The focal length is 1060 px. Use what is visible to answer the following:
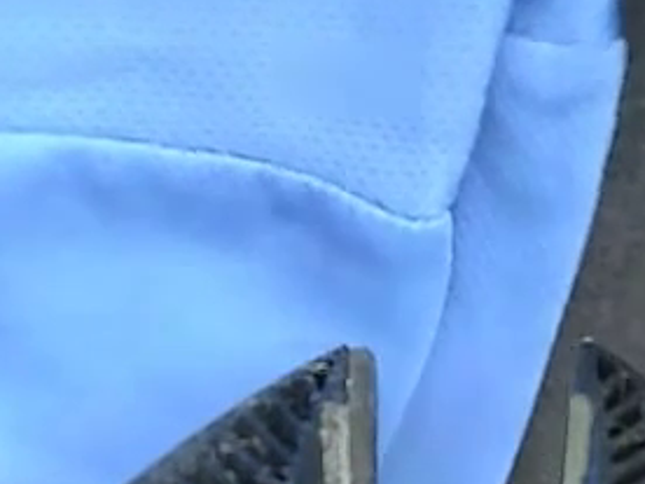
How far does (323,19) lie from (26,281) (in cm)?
5.1

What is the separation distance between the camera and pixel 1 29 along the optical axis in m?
0.133

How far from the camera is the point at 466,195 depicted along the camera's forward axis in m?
0.132

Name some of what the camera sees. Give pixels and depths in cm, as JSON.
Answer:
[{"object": "blue shirt", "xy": [491, 326], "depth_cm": 13.5}]

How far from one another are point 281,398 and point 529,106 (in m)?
0.048

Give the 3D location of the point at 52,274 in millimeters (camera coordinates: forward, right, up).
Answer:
(141, -35, -4)

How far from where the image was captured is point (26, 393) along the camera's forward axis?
144mm

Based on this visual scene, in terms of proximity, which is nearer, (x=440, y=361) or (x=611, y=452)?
(x=611, y=452)

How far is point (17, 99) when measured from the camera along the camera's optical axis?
0.135 metres

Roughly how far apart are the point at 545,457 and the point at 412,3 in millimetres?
72

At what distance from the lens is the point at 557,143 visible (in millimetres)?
132

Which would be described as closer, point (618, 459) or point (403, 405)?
point (618, 459)

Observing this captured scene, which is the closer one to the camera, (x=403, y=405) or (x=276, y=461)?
(x=276, y=461)

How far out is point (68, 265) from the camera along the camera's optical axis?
140 millimetres

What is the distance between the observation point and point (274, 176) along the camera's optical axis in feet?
0.434

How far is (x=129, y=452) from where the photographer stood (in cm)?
14.4

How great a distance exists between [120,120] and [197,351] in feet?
0.103

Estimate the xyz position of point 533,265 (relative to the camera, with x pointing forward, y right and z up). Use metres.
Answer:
(0.132, 0.027, -0.003)
